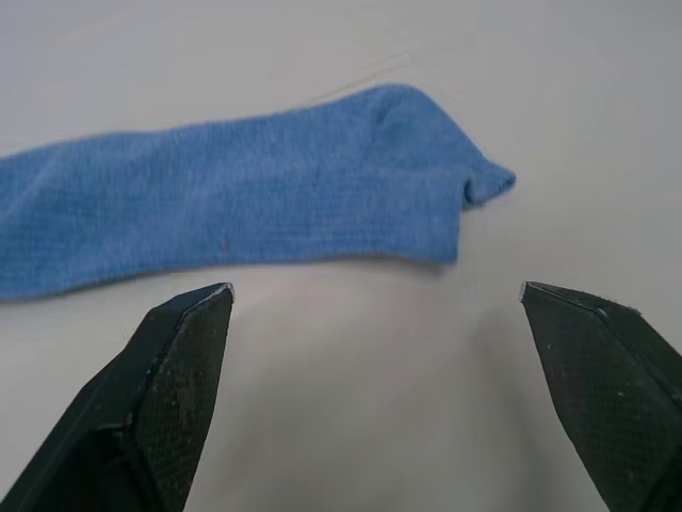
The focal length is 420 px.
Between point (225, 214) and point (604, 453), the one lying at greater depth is point (225, 214).
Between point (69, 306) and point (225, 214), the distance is 0.061 m.
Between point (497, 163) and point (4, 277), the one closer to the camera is point (4, 277).
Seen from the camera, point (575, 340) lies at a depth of 0.078 m.
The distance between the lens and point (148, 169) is 0.160 m.
